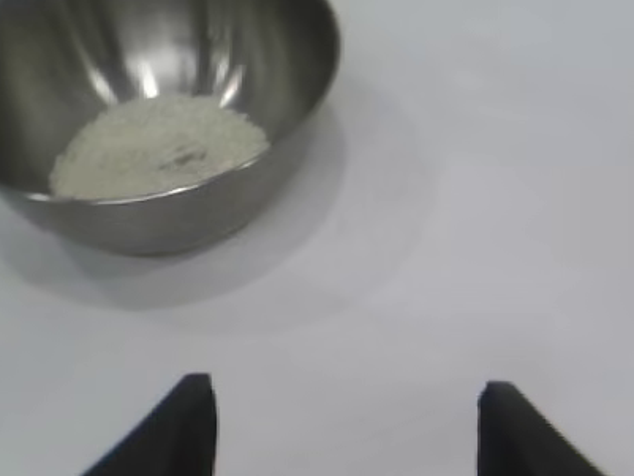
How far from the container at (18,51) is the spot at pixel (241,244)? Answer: 123 mm.
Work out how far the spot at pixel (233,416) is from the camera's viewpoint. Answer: 286 mm.
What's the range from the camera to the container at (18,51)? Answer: 345 mm.
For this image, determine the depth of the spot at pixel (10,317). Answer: 317 mm.
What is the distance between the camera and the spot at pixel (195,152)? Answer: 356 mm.
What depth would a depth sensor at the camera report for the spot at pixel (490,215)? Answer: 336 mm.
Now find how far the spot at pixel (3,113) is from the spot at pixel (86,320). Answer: 93 mm.
